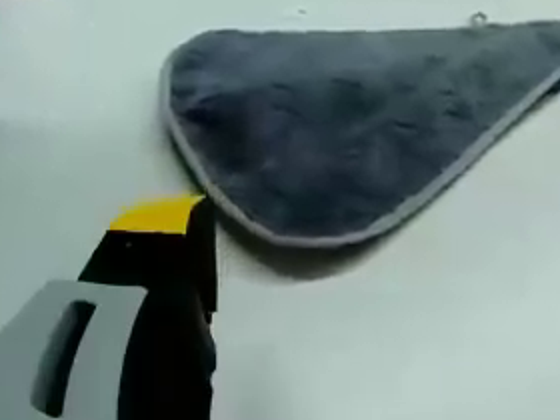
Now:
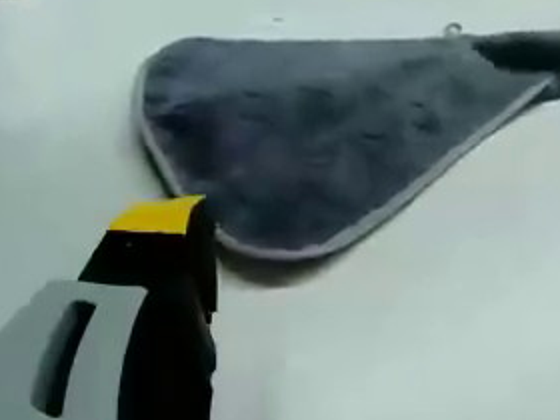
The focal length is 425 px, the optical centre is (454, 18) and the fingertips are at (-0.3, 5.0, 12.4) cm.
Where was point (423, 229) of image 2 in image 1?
[449, 221]
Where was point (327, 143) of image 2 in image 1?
[358, 134]
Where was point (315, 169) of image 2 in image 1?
[347, 160]
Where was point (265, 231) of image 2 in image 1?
[299, 223]
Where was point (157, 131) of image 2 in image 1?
[184, 124]
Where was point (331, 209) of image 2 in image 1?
[364, 199]
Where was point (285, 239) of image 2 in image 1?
[321, 228]
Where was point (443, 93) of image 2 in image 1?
[471, 80]
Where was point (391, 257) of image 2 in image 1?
[418, 248]
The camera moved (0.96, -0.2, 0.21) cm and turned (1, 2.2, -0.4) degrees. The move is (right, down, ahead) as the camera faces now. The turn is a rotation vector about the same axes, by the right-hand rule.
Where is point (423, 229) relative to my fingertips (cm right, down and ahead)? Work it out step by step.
In image 1: (449, 221)
Lens distortion: too large to triangulate
Depth by eye ≈ 21.4 cm
Right of the camera ≈ -1.8 cm
Down from the camera ≈ 11.6 cm
From the fingertips = (right, down, depth) - fingertips = (-1.8, 11.6, 21.4) - (-0.3, 5.0, 12.4) = (-1.5, 6.6, 9.0) cm
Between the fingers? no
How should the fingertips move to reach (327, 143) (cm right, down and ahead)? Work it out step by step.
In image 1: (358, 134)
Lens distortion: too large to triangulate
Depth by eye ≈ 26.0 cm
Right of the camera ≈ -8.3 cm
Down from the camera ≈ 8.1 cm
From the fingertips = (right, down, depth) - fingertips = (-8.3, 8.1, 26.0) - (-0.3, 5.0, 12.4) = (-8.0, 3.1, 13.6) cm
Between the fingers? no
